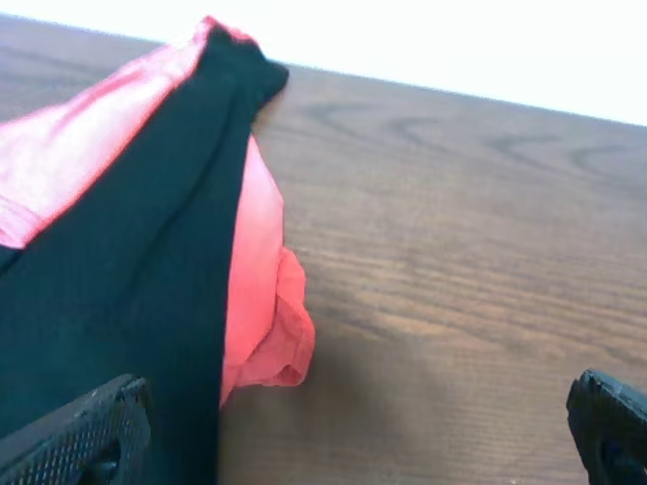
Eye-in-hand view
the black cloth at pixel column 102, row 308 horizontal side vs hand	left
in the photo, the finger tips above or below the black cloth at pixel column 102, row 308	below
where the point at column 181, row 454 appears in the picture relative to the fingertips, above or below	below
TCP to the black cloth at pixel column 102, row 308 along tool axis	13 centimeters
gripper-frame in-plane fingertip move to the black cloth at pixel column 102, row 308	left: 14 centimeters and down: 7 centimeters
